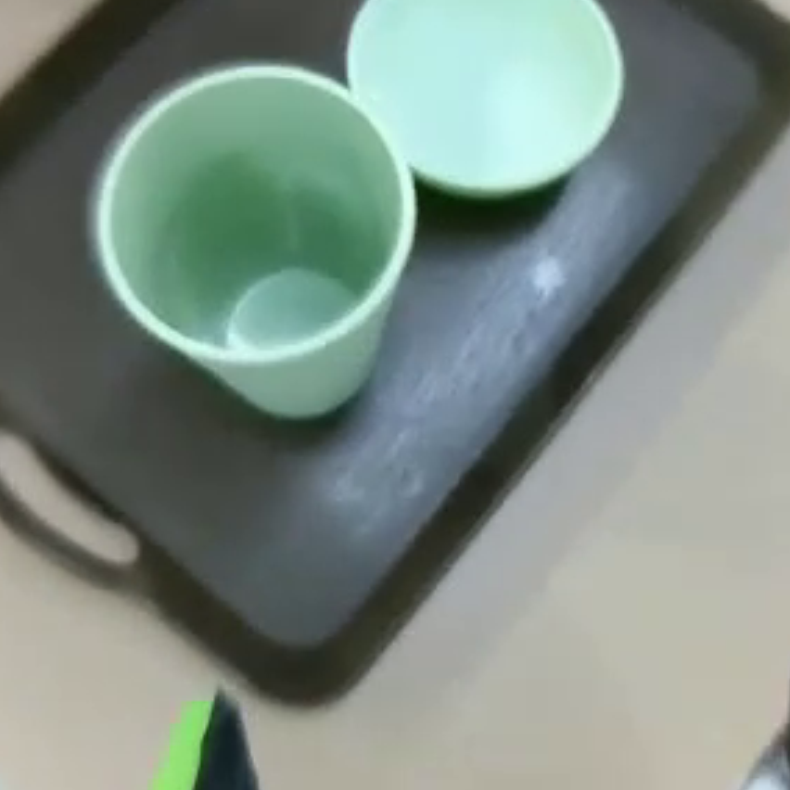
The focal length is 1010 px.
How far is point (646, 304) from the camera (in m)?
0.415
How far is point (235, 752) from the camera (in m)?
0.125
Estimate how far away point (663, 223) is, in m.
0.450
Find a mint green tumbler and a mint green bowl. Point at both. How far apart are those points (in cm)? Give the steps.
Mint green tumbler: pixel (257, 240), depth ≈ 39.1 cm
Mint green bowl: pixel (485, 70), depth ≈ 41.2 cm
Gap in the image plane ≈ 11.6 cm
Depth gap = 41.2 - 39.1 = 2.1 cm
Distance = √(gap in the image plane² + depth gap²) = √(11.6² + 2.1²) = 11.8 cm
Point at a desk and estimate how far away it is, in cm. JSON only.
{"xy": [655, 493], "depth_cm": 42.5}
